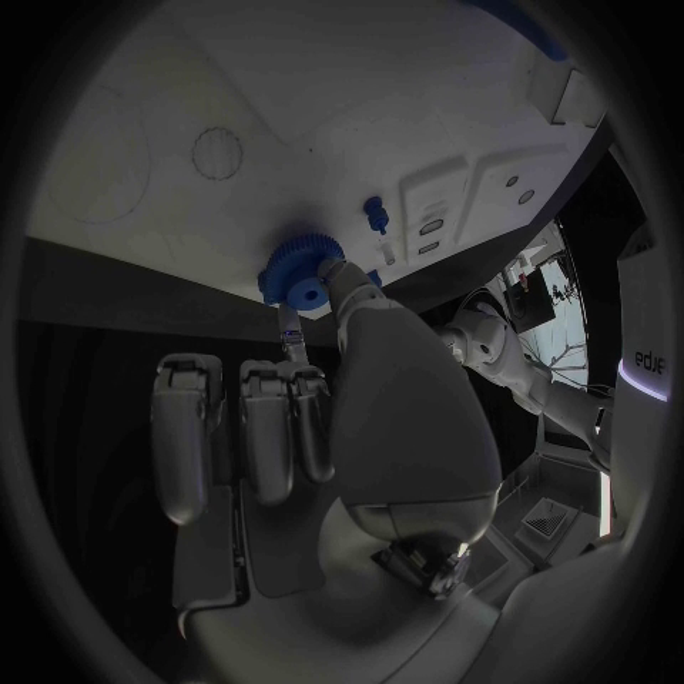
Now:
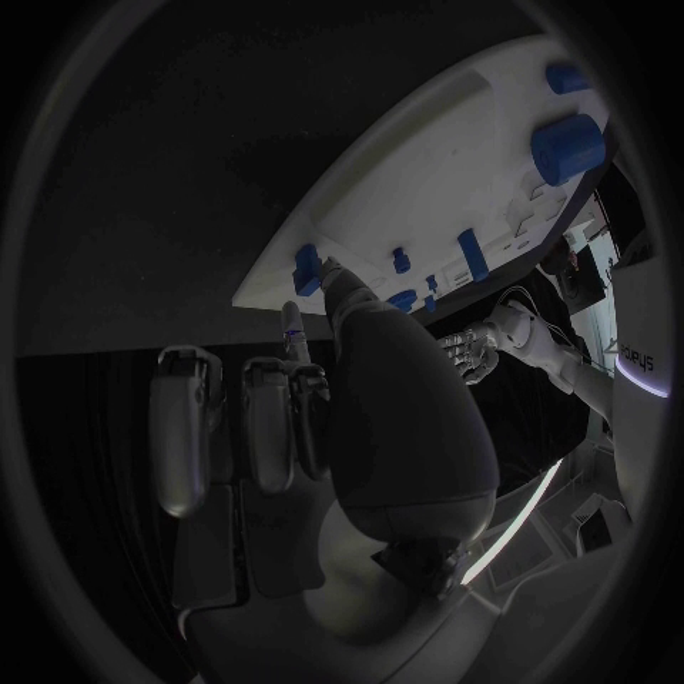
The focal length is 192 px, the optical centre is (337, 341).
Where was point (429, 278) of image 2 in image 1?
[371, 202]
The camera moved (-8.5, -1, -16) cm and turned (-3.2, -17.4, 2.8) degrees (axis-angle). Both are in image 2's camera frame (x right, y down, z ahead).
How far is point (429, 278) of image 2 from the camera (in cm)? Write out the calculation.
Match in image 1: (371, 202)
Lens distortion: too large to triangulate
Depth: about 26.2 cm
